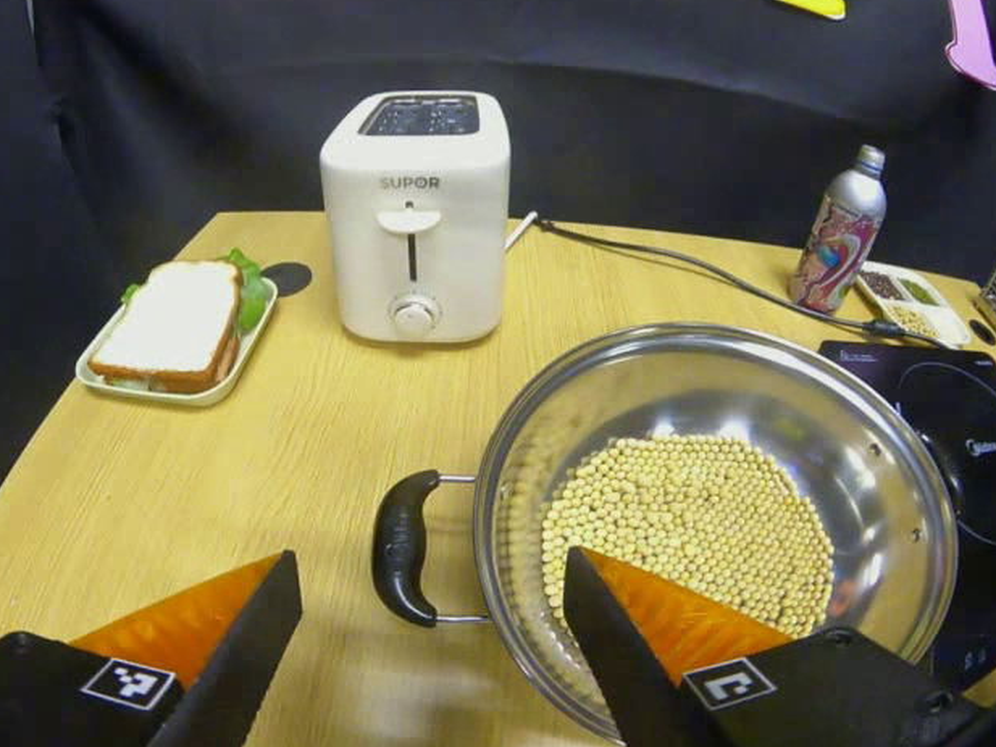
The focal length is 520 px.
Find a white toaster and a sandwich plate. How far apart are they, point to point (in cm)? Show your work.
White toaster: pixel (417, 149), depth ≈ 27.9 cm
Sandwich plate: pixel (121, 391), depth ≈ 29.8 cm
Offset across the image ≈ 26.0 cm
Depth offset = 29.8 − 27.9 = 1.9 cm
Distance = √(offset across the image² + depth offset²) = √(26.0² + 1.9²) = 26.1 cm
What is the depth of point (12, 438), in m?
0.476
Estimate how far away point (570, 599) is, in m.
0.138
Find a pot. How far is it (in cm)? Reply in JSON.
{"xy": [661, 379], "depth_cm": 27.1}
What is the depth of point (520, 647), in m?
0.144
